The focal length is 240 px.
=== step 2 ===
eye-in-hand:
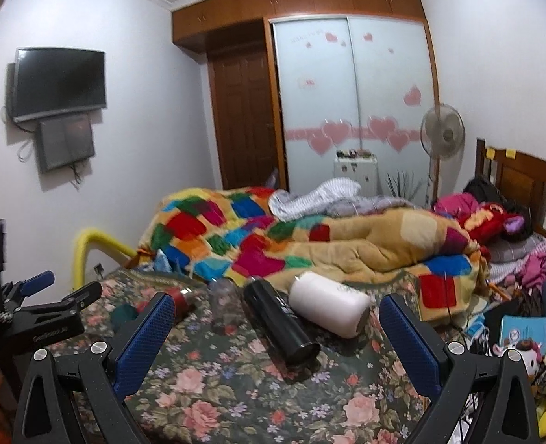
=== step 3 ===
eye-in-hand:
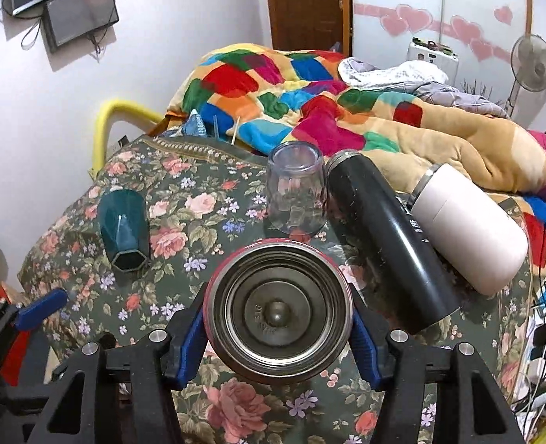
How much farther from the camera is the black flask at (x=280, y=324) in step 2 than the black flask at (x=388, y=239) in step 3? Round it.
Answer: 17 centimetres
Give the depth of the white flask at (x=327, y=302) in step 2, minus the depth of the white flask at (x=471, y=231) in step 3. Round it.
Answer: 21 centimetres
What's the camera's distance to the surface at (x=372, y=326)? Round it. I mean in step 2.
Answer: 40 centimetres
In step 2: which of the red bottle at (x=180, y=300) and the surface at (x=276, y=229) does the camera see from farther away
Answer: The surface at (x=276, y=229)
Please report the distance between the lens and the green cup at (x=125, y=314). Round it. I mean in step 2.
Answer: 40 centimetres
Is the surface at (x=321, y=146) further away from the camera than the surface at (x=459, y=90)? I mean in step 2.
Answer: Yes
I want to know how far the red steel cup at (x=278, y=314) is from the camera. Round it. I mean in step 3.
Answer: 9 centimetres
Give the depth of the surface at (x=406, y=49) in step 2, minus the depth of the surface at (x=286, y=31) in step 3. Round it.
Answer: -52 centimetres
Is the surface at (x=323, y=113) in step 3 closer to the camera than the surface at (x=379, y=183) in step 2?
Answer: Yes
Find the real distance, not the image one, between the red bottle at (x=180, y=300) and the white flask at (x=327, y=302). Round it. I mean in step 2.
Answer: 30 centimetres
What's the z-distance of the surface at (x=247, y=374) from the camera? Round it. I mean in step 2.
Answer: 34 centimetres
